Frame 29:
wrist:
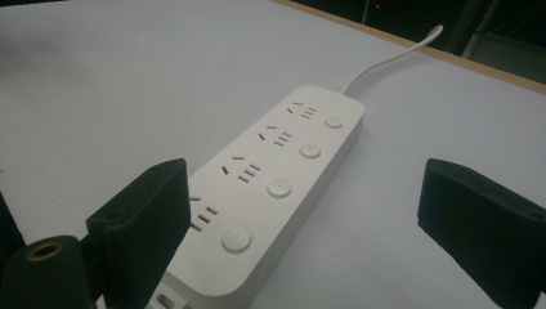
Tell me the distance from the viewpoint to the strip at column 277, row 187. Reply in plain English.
The strip at column 277, row 187 sits about 6.7in away.
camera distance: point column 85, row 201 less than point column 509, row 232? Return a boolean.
false
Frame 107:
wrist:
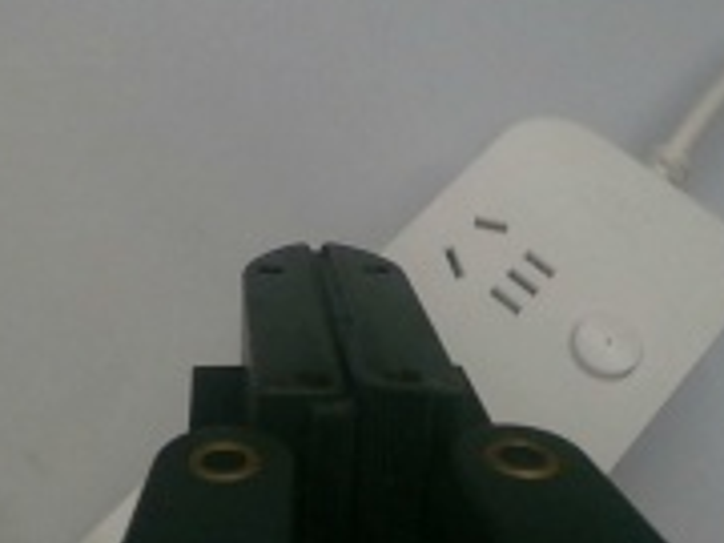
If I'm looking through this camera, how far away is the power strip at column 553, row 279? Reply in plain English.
Somewhere near 8.2in.
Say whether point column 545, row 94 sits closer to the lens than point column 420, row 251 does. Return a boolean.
false
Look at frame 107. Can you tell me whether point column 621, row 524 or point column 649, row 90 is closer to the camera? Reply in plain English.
Point column 621, row 524 is closest.
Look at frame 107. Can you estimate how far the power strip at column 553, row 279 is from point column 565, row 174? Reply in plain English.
I'd say 1.1in.
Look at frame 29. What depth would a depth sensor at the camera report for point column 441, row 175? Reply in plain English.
Looks like 3.2in.
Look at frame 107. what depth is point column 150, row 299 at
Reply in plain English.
Somewhere near 8.9in.
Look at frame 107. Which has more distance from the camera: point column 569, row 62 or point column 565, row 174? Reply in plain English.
Point column 569, row 62 lies farther out.
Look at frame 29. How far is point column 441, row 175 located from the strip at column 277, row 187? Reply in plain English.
Approximately 3.9in.
